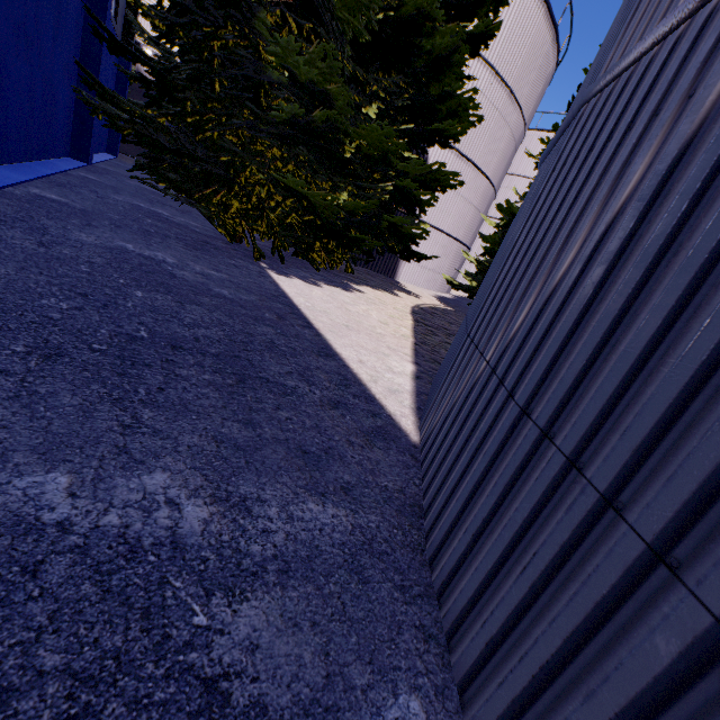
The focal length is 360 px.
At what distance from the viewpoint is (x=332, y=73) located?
19.4ft

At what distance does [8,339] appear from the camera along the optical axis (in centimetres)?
226

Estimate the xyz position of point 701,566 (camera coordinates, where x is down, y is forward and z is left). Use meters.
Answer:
(0.46, 0.80, -0.76)

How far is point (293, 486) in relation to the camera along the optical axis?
80.1 inches

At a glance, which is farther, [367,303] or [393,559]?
[367,303]

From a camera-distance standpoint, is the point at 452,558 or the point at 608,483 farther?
the point at 452,558

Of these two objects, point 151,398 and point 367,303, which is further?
point 367,303

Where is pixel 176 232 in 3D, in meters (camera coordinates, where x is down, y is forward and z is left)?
(-2.60, 7.32, 3.74)

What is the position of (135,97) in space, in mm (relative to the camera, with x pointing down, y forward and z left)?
(-17649, 24188, 15079)

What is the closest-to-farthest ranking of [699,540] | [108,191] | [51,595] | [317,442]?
[699,540] → [51,595] → [317,442] → [108,191]

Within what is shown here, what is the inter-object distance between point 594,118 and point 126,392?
332cm

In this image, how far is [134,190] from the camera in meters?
10.5

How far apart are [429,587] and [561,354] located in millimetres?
1270

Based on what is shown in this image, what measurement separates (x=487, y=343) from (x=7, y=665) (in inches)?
98.3

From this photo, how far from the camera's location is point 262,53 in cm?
645

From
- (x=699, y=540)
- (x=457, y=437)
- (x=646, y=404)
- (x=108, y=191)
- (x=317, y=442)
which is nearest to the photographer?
(x=699, y=540)

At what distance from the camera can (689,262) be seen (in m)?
1.08

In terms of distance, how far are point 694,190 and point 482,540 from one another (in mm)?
1479

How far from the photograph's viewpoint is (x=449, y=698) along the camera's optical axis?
135 centimetres

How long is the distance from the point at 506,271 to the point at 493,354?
2.65ft

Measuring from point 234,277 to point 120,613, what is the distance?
525 cm

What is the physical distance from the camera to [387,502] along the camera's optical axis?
2223 mm

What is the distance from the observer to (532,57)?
15.3 meters
